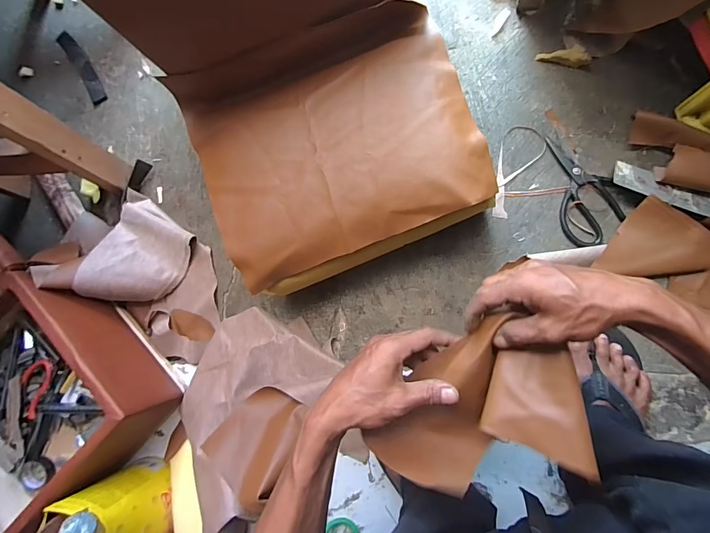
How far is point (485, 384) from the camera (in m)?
0.35
